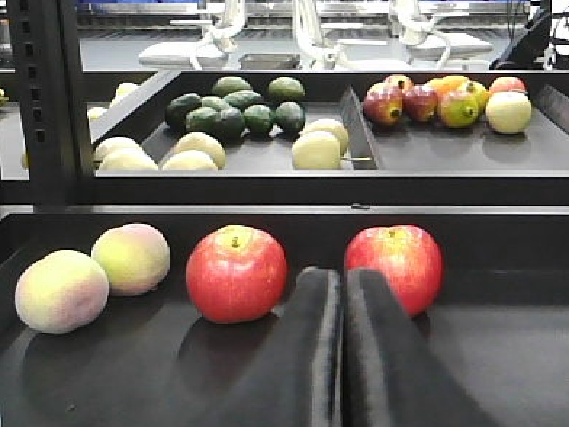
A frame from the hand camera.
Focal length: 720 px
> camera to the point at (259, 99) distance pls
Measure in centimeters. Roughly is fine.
143 centimeters
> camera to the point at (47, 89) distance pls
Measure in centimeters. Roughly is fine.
81 centimeters
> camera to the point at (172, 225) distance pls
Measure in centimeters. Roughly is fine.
82 centimeters
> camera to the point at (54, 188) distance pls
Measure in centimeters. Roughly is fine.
86 centimeters
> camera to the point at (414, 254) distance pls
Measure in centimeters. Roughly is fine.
69 centimeters
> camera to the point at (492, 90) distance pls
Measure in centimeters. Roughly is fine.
142 centimeters
